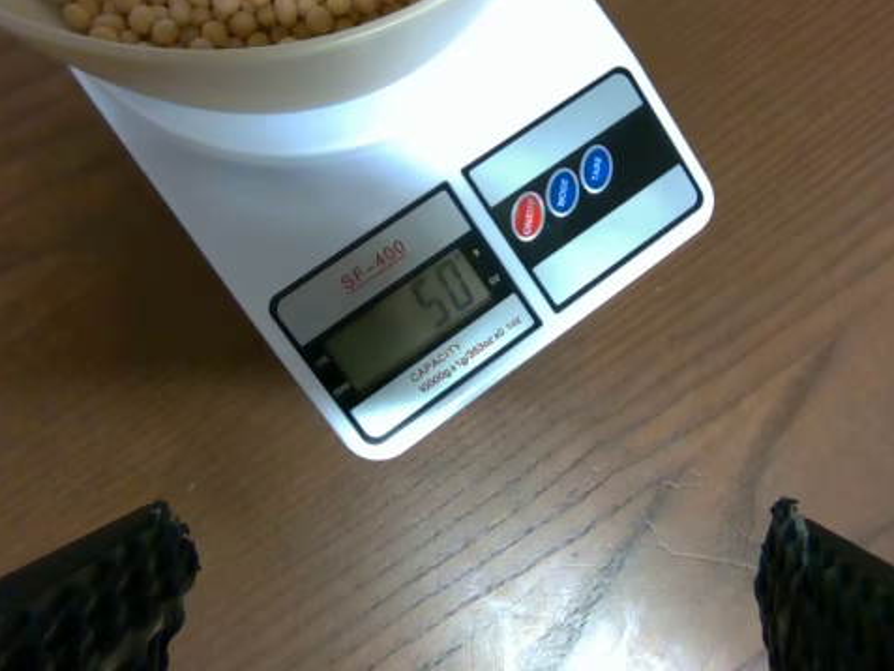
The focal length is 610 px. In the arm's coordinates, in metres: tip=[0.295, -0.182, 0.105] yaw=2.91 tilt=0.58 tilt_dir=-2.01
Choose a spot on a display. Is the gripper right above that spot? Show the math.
Display: at (428, 308)
Going straight down, the gripper lands at: (430, 471)
Offset right in the image ~ -0.003 m
Offset up in the image ~ 0.053 m
Image right, in the arm's axes = (cos(yaw), sin(yaw)) = (cos(2.91), sin(2.91)) = (-0.973, 0.230)
Image up, in the arm's axes = (-sin(yaw), cos(yaw)) = (-0.230, -0.973)
Move = offset right * image right + offset up * image up = -0.003 * (-0.973, 0.230) + 0.053 * (-0.230, -0.973) = (-0.009, -0.052) m
New position = tip + move = (0.295, -0.182) + (-0.009, -0.052) = (0.286, -0.234) m
Length of the move = sqrt((-0.009)**2 + (-0.052)**2) = 0.053 m
Lined up (within 0.02 m)? 0.053 >= 0.02, so no
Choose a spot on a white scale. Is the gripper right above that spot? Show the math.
White scale: at (420, 220)
Going straight down, the gripper lands at: (430, 471)
Offset right in the image ~ -0.007 m
Offset up in the image ~ 0.081 m
Image right, in the arm's axes = (cos(yaw), sin(yaw)) = (cos(2.91), sin(2.91)) = (-0.973, 0.230)
Image up, in the arm's axes = (-sin(yaw), cos(yaw)) = (-0.230, -0.973)
Move = offset right * image right + offset up * image up = -0.007 * (-0.973, 0.230) + 0.081 * (-0.230, -0.973) = (-0.012, -0.080) m
New position = tip + move = (0.295, -0.182) + (-0.012, -0.080) = (0.283, -0.262) m
Length of the move = sqrt((-0.012)**2 + (-0.080)**2) = 0.081 m
Lined up (within 0.02 m)? 0.081 >= 0.02, so no
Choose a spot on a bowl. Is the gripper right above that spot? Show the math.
Bowl: at (308, 74)
Going straight down, the gripper lands at: (430, 471)
Offset right in the image ~ -0.031 m
Offset up in the image ~ 0.082 m
Image right, in the arm's axes = (cos(yaw), sin(yaw)) = (cos(2.91), sin(2.91)) = (-0.973, 0.230)
Image up, in the arm's axes = (-sin(yaw), cos(yaw)) = (-0.230, -0.973)
Move = offset right * image right + offset up * image up = -0.031 * (-0.973, 0.230) + 0.082 * (-0.230, -0.973) = (0.011, -0.087) m
New position = tip + move = (0.295, -0.182) + (0.011, -0.087) = (0.306, -0.269) m
Length of the move = sqrt(0.011**2 + (-0.087)**2) = 0.088 m
Lined up (within 0.02 m)? 0.088 >= 0.02, so no
